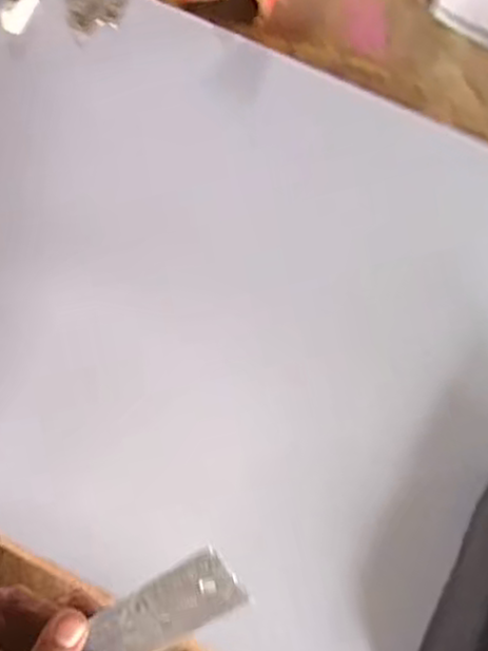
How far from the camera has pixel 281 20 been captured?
694 millimetres

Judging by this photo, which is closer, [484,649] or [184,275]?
[484,649]

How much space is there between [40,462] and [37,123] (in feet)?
0.97

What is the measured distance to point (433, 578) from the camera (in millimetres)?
576

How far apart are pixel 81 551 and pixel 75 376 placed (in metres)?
0.14

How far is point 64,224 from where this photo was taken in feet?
2.04

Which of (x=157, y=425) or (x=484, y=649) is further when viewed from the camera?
(x=157, y=425)

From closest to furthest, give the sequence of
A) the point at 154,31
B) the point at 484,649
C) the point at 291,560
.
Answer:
the point at 484,649
the point at 291,560
the point at 154,31

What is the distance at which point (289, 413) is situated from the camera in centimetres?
61.9

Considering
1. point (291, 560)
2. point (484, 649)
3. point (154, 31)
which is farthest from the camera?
point (154, 31)

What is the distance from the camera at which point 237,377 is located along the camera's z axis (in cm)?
61.8

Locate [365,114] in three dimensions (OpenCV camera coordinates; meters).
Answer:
(0.097, -0.174, 0.642)

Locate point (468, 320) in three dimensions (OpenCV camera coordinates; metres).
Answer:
(0.179, -0.003, 0.631)

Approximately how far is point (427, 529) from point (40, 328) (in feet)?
1.15

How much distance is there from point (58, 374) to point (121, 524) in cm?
13.5

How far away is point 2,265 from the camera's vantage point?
2.008ft

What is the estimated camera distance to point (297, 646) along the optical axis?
0.56m

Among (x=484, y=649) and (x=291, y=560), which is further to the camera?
(x=291, y=560)

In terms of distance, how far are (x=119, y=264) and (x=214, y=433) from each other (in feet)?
0.53

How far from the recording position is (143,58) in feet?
2.14

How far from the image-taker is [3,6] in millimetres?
639

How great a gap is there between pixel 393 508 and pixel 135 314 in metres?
0.26

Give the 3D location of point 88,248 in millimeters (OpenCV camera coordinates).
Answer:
(-135, -65, 621)
